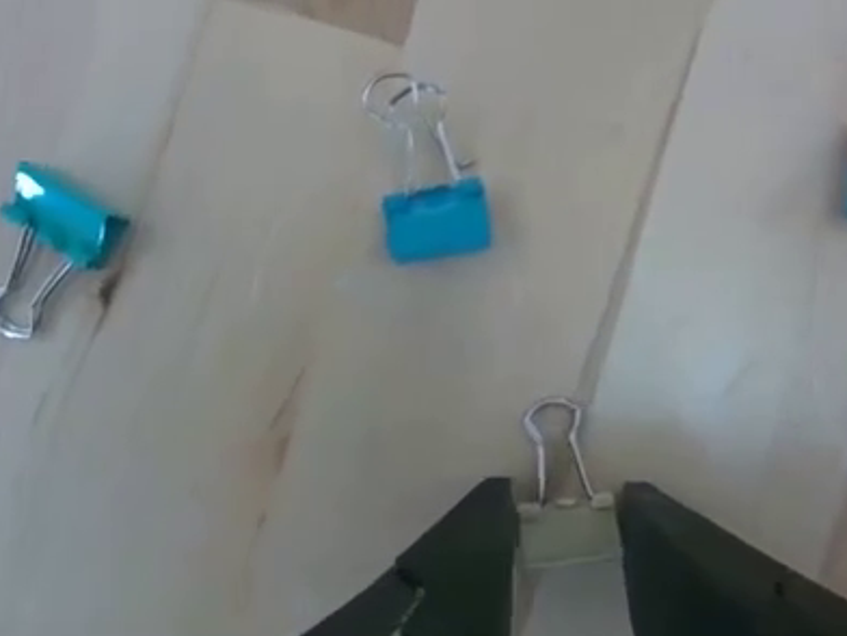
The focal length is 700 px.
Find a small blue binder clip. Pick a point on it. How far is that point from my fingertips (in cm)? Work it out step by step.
Where the fingertips would meet: pixel (569, 506), depth ≈ 10.9 cm
Small blue binder clip: pixel (439, 213), depth ≈ 9.0 cm
Forward = object depth − fingertip depth = 9.0 − 10.9 = -1.9 cm
Right of the fingertips ≈ -1.8 cm
Down from the fingertips ≈ -4.1 cm
Total distance = √(forward² + right² + down²) = √((-1.9)² + (-1.8)² + (-4.1)²) = 4.9 cm
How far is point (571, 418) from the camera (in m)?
0.10
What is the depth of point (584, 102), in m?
0.09
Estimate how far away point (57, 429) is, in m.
0.09
